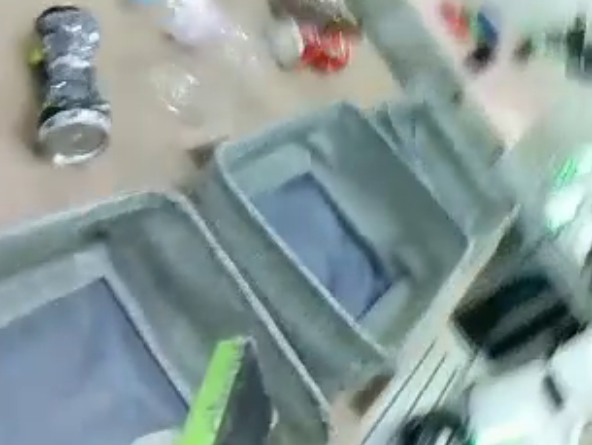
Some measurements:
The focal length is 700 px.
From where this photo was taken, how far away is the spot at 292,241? Roughly 70.4 centimetres from the viewpoint.
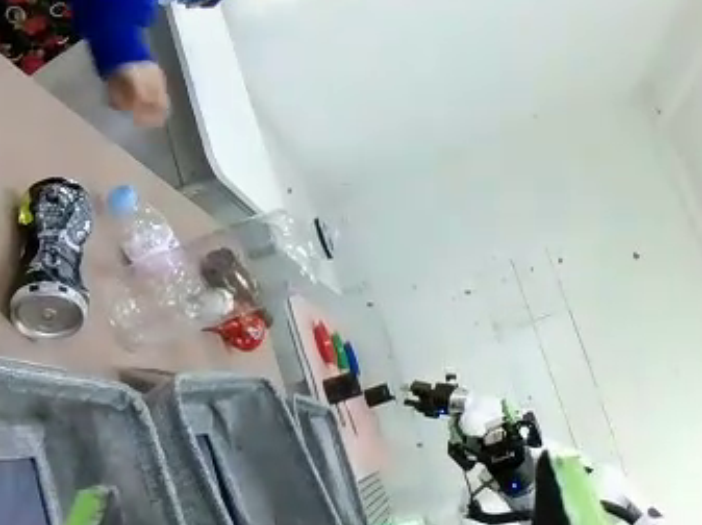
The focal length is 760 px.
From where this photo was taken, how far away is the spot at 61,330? Roughly 53.4 centimetres from the viewpoint.
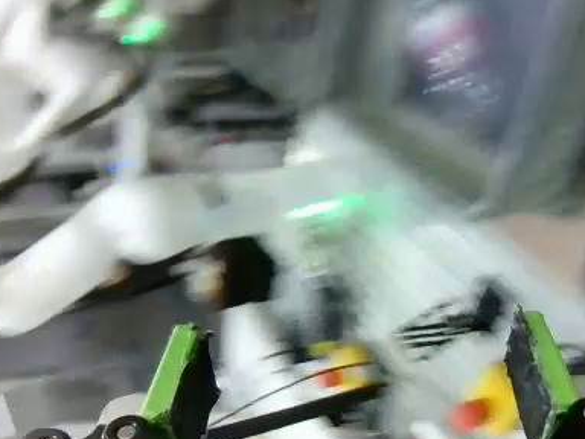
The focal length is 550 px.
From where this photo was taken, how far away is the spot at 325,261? Roughly 101.7 centimetres from the viewpoint.
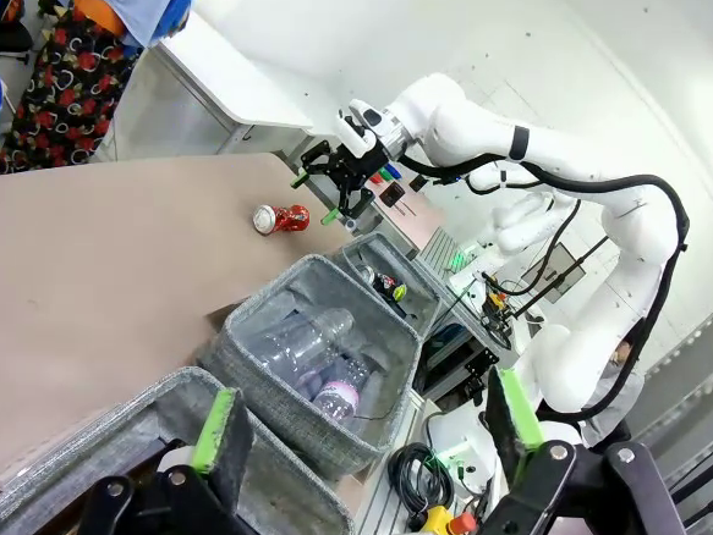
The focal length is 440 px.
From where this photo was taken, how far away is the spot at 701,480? Roughly 41.6 centimetres from the viewpoint.
